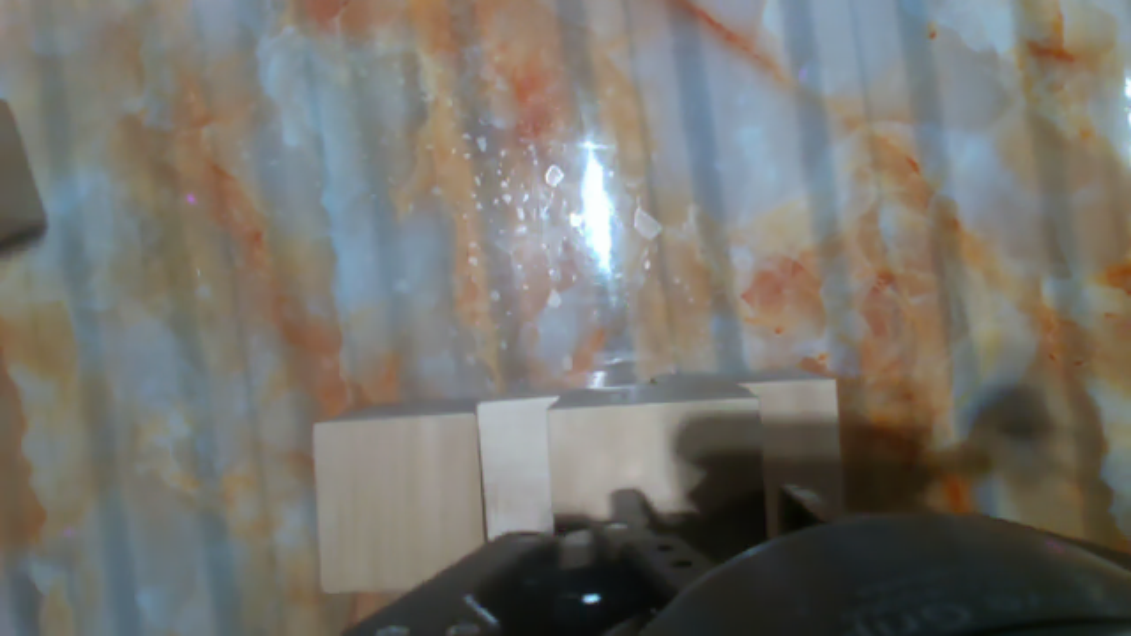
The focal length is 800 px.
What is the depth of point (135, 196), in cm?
34.5
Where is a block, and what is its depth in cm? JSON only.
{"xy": [398, 492], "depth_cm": 28.0}
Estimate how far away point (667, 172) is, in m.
0.330
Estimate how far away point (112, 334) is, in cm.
34.6
